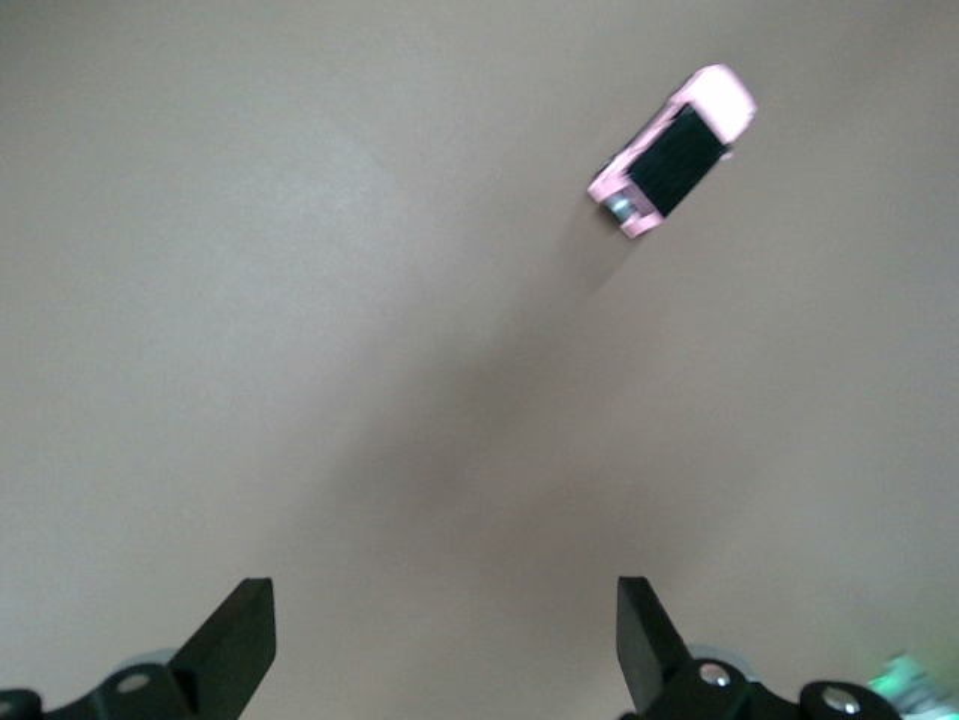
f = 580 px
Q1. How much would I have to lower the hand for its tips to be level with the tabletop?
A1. 25.5 centimeters

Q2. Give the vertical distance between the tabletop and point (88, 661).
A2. 0.0 centimeters

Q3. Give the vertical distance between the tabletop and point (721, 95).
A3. 3.2 centimeters

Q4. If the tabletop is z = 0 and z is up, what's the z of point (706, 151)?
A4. 3.6 centimeters

